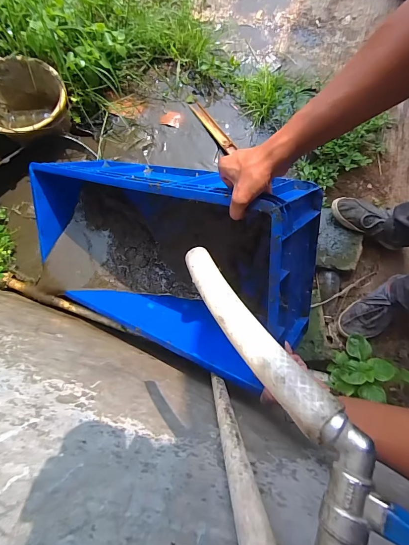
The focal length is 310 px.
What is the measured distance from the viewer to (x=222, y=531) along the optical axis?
0.240 metres

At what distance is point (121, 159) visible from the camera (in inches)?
39.45

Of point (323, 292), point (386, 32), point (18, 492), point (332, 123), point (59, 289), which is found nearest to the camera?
point (18, 492)

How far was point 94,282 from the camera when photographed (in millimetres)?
820

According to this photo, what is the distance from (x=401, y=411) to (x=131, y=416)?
0.295m

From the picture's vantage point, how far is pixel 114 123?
1.060 meters

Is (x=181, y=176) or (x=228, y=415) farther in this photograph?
(x=181, y=176)

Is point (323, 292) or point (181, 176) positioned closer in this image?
point (181, 176)

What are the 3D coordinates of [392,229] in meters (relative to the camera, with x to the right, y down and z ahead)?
(0.537, -0.131, 0.839)

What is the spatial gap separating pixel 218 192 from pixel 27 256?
796 mm

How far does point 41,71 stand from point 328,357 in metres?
1.271

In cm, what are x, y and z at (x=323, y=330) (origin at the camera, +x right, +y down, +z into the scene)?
(35.2, 15.9, 92.1)

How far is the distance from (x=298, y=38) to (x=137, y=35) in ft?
2.046

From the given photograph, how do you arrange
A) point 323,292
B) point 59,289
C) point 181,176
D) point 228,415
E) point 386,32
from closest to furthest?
1. point 386,32
2. point 228,415
3. point 181,176
4. point 59,289
5. point 323,292

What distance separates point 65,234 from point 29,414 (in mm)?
631

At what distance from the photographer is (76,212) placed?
83.9 centimetres

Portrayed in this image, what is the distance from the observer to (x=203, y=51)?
103.9 cm

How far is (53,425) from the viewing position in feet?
0.974

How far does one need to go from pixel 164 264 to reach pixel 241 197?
0.452 meters

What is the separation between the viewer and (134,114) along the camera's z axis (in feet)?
3.465

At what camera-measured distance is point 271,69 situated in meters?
1.065

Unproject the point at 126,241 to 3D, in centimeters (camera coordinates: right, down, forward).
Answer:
(-20.9, -9.5, 82.5)
